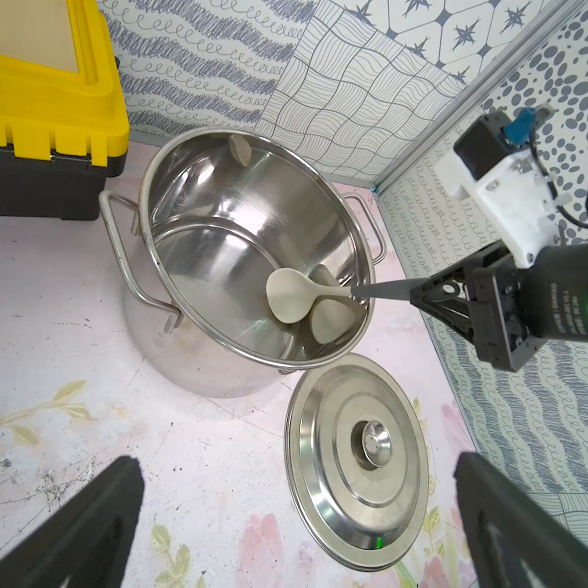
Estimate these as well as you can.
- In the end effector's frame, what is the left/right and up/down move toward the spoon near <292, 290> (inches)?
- left by 0.3 in / down by 5.7 in
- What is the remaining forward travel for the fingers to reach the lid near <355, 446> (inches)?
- 10.2 in
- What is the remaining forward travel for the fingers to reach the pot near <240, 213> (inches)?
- 16.7 in
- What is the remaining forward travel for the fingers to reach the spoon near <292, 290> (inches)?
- 15.1 in
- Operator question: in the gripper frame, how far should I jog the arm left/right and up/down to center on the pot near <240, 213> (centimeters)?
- left by 8.5 cm / down by 4.3 cm
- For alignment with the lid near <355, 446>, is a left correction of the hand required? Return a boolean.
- false
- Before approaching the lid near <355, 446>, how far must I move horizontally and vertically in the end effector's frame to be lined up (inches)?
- right by 3.2 in / down by 12.3 in
